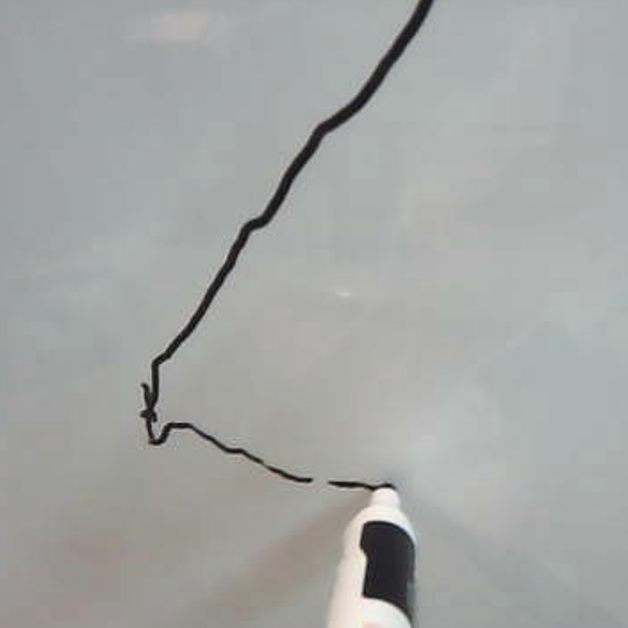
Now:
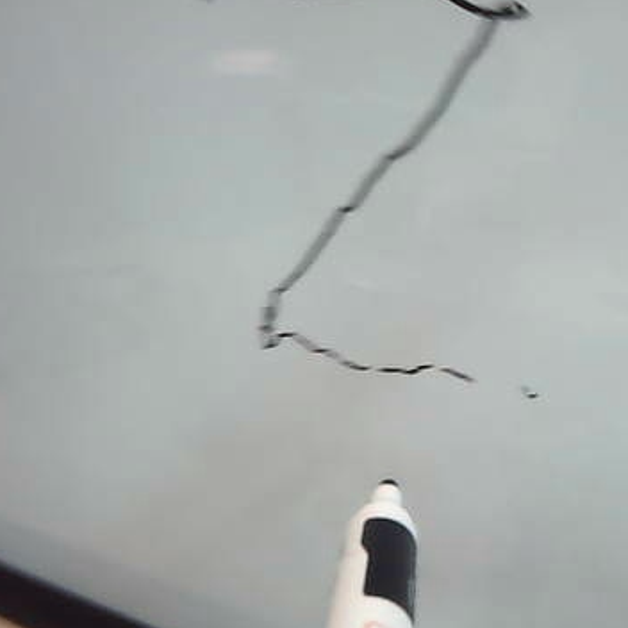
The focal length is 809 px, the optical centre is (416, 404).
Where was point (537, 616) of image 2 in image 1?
out of view
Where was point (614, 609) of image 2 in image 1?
out of view
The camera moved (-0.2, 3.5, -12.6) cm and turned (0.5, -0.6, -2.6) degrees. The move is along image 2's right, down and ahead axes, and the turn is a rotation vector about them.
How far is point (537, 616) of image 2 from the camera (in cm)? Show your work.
Same point in image 1: out of view, so can't triangulate
Depth by eye ≈ 35.5 cm
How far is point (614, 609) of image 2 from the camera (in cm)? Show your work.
Same point in image 1: out of view, so can't triangulate
Depth by eye ≈ 33.2 cm
